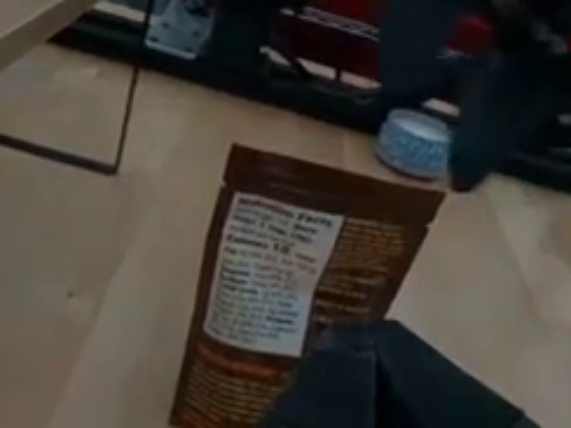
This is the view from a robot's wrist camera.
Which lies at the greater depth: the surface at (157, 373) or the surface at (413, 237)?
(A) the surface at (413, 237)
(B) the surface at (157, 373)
B
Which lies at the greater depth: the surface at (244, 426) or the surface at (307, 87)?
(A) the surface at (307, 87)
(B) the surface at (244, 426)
A
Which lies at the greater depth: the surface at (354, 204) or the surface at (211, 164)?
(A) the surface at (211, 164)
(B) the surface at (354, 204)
A
